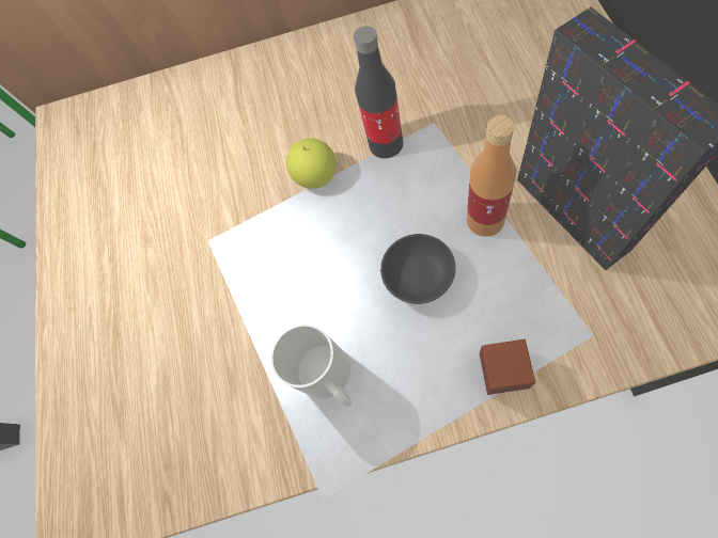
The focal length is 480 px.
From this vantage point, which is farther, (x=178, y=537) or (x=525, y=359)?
(x=178, y=537)

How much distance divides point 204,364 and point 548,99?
1.972ft

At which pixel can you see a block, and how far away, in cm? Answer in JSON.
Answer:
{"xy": [506, 366], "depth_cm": 60.3}

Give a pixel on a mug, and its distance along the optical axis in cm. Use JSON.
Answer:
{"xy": [309, 361], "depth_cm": 70.7}

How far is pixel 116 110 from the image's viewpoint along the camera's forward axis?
0.958 metres

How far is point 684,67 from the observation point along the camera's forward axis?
74.8 centimetres

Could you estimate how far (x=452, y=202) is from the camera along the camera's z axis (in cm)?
76.6

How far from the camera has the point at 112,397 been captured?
2.442 feet

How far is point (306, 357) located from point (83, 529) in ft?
1.206

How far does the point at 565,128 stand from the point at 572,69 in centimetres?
8.5

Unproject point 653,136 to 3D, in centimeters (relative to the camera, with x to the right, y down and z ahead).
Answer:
(29.3, -13.2, 45.3)

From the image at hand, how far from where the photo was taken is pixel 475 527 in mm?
1273

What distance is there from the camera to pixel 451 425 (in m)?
0.644

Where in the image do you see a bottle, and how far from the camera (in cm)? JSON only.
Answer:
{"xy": [492, 179], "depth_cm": 59.6}

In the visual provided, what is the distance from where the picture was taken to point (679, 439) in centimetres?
125.7

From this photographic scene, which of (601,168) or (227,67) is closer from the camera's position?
(601,168)

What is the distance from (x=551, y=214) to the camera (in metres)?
0.725

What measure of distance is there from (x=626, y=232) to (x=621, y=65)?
0.214 metres

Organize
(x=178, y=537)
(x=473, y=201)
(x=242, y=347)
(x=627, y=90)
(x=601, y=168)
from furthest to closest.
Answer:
(x=178, y=537), (x=242, y=347), (x=473, y=201), (x=601, y=168), (x=627, y=90)

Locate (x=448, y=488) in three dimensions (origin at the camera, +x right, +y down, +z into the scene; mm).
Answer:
(250, 612, 1321)

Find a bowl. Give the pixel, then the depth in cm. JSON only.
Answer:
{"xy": [418, 268], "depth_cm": 73.1}
